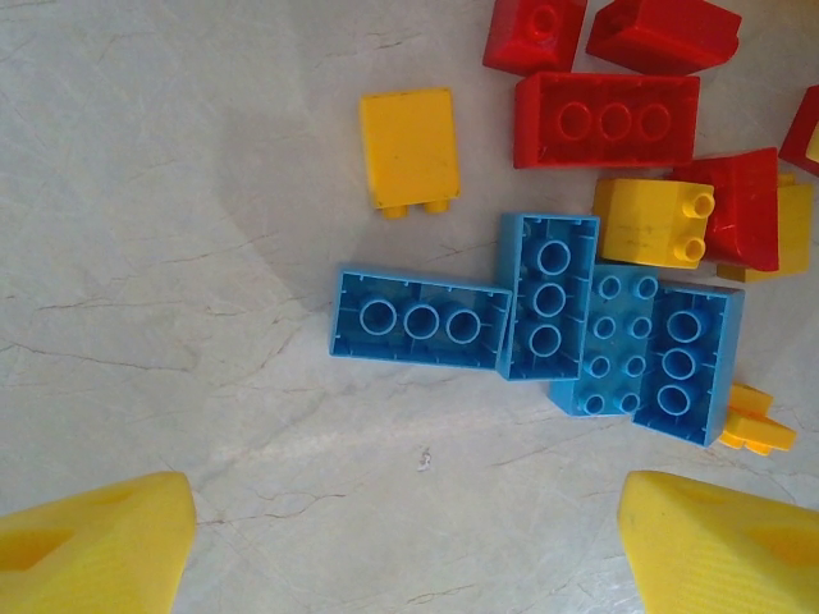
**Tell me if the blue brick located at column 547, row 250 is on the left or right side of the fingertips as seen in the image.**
Right.

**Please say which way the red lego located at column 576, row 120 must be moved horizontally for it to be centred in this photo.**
Left.

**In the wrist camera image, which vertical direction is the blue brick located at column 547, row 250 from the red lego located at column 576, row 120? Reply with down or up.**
Down.

